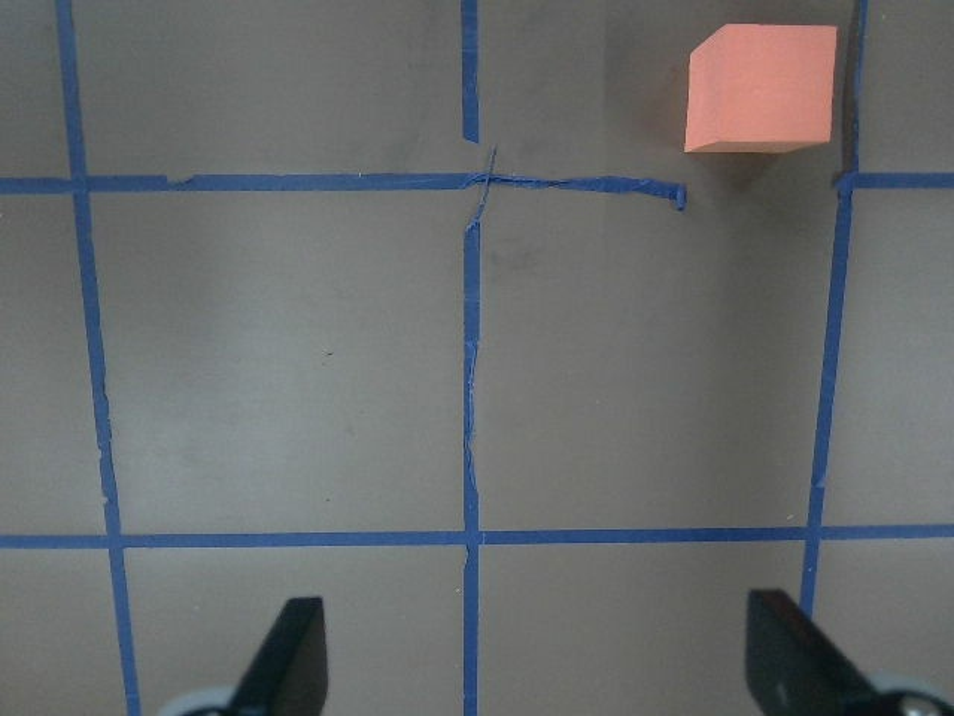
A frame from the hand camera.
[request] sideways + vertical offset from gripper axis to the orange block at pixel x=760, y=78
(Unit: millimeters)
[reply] Right 136 mm, up 185 mm.
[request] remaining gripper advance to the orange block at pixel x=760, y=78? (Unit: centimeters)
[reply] Around 22.9 cm.
